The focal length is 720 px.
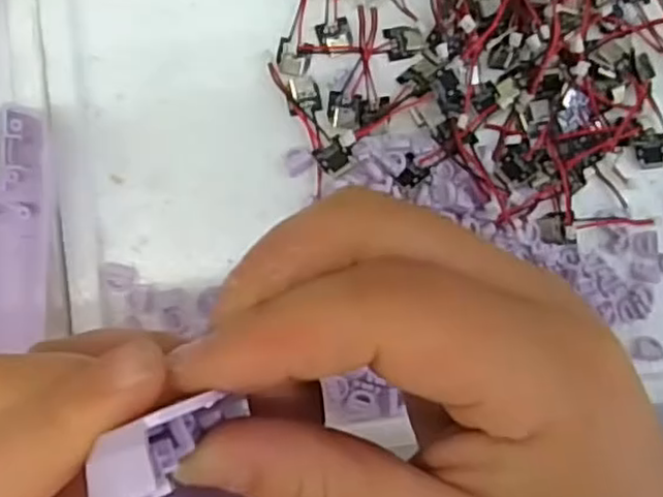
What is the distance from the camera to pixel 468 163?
265 mm

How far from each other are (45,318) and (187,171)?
7.0 cm

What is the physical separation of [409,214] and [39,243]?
148 mm

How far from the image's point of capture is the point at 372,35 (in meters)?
0.27

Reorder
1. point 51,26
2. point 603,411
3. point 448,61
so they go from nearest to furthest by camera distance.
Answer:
1. point 603,411
2. point 51,26
3. point 448,61

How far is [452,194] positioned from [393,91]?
45 millimetres

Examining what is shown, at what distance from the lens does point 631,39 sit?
0.29m

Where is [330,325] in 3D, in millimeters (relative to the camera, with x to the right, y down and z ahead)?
(0, 13, 127)

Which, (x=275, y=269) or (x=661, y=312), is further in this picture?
(x=661, y=312)

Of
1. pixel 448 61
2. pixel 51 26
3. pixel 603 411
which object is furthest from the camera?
pixel 448 61

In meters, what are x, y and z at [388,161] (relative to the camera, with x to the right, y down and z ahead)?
(0.020, -0.033, 0.266)

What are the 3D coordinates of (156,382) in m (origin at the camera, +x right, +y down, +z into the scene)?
(-0.031, 0.023, 0.128)

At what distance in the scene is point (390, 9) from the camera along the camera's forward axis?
0.880 ft

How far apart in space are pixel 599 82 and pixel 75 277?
0.21 meters

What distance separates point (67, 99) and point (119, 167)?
0.03m

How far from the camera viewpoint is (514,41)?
269 millimetres

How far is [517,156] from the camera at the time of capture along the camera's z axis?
0.27 metres

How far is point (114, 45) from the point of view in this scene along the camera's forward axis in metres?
0.26

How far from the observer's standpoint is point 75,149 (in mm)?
249

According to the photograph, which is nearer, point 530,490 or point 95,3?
point 530,490

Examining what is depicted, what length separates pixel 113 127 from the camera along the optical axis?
0.834 ft

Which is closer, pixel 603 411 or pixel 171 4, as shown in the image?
pixel 603 411

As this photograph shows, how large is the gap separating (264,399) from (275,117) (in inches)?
5.12
